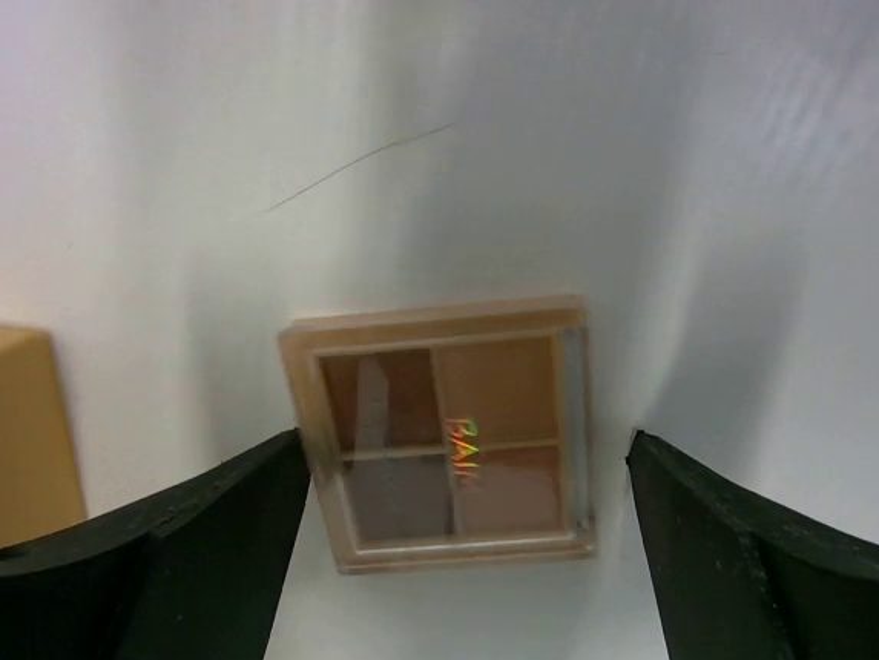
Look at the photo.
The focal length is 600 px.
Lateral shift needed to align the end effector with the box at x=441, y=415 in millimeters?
Left by 7 millimeters.
